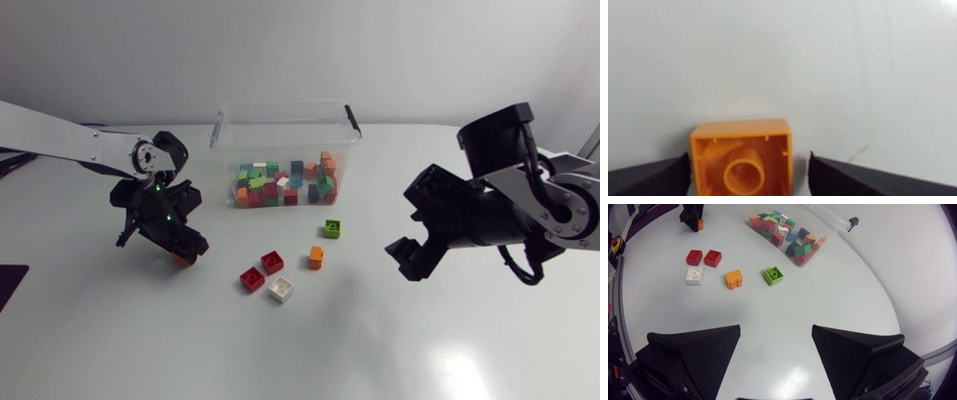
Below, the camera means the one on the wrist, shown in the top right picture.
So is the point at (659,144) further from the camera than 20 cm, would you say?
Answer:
No
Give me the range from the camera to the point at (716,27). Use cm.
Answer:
11.1
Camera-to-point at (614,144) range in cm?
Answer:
11.3
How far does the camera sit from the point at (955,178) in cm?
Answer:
12.8
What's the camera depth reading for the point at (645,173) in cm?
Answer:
7.6
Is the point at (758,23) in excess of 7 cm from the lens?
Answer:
Yes
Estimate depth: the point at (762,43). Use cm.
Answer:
11.3
